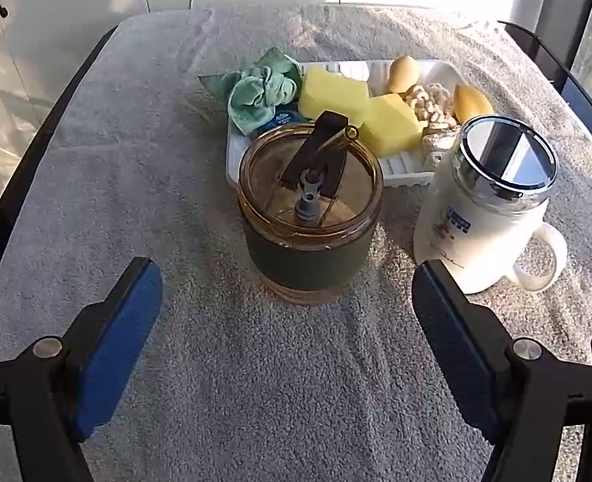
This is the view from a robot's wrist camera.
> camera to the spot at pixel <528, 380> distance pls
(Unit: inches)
Roughly 2.8 in.
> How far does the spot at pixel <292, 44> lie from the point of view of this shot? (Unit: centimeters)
It's about 53.0 cm away.
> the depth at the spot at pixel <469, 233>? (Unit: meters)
0.253 m.
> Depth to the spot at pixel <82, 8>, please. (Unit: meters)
Around 0.654 m.
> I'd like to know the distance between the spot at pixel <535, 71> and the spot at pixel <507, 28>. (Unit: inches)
That's roughly 6.8 in.
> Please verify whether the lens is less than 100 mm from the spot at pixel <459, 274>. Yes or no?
No.
